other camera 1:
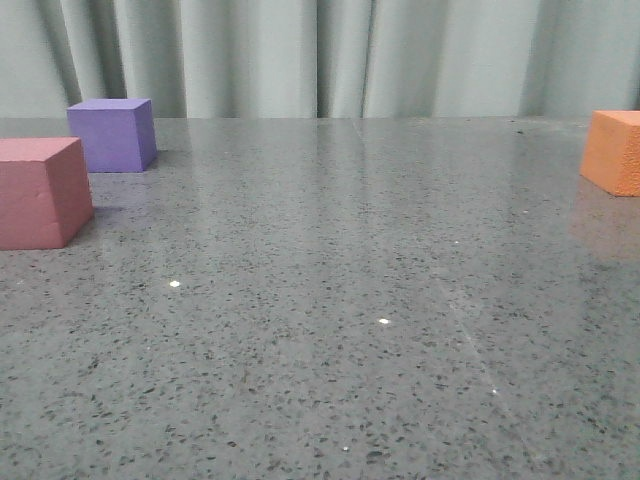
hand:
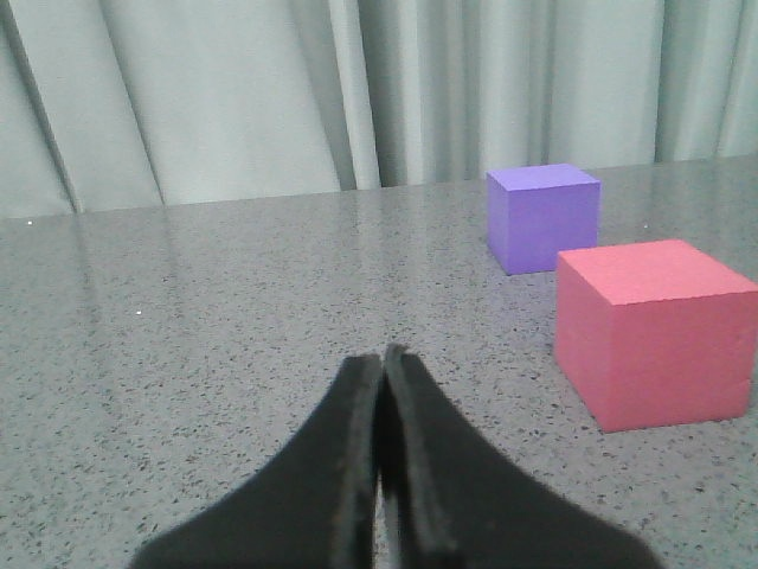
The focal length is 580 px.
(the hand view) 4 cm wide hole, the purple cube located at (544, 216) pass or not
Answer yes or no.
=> no
